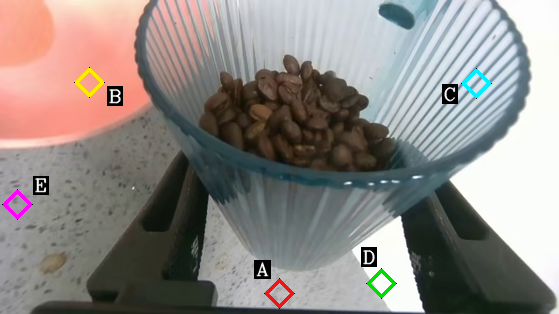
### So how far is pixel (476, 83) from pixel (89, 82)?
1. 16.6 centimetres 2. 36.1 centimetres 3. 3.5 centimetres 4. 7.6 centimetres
1. 16.6 centimetres

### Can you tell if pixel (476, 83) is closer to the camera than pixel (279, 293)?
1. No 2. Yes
2. Yes

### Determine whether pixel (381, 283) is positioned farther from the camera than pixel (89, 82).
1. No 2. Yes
2. Yes

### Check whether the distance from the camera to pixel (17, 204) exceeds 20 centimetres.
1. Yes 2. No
2. No

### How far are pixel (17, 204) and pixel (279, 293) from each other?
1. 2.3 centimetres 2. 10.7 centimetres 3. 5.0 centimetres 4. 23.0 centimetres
4. 23.0 centimetres

